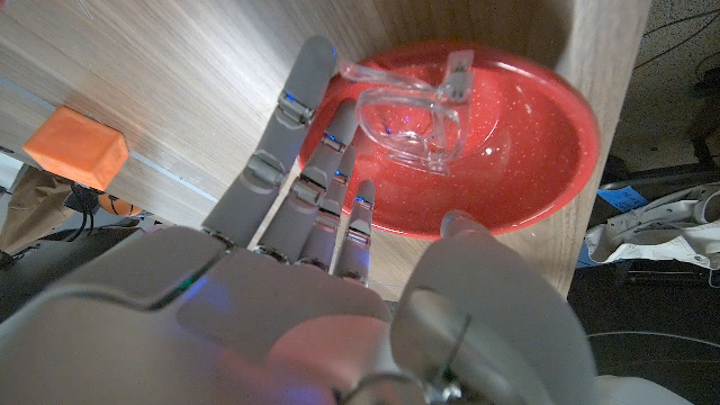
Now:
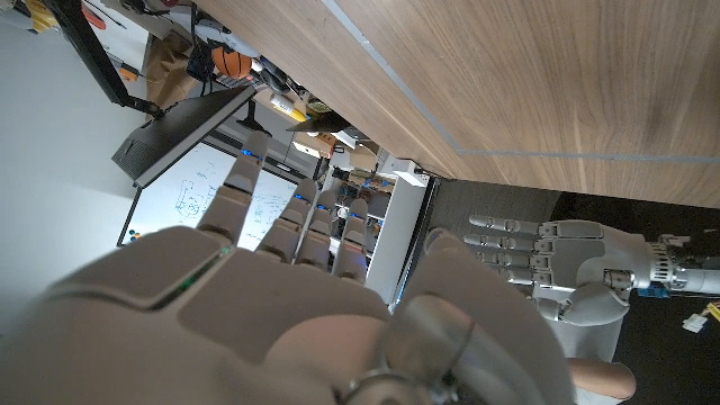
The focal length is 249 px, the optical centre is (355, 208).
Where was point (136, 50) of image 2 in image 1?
[8, 173]
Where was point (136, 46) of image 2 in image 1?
[9, 170]
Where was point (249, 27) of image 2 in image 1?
[129, 195]
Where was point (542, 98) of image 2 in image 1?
[399, 259]
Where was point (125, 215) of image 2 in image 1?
out of view
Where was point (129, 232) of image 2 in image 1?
out of view
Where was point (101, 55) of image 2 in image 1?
out of view
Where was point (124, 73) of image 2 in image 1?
out of view
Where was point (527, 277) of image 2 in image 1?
out of view
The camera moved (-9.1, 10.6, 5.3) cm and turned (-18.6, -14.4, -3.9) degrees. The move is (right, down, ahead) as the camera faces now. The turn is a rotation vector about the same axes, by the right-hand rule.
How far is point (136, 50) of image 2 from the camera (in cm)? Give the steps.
Match in image 1: (8, 173)
Lens distortion: small, but non-square pixels can throw off triangulation
Estimated depth ≈ 128.3 cm
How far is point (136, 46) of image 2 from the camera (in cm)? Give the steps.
Match in image 1: (9, 170)
Lens distortion: small, but non-square pixels can throw off triangulation
Estimated depth ≈ 124.0 cm
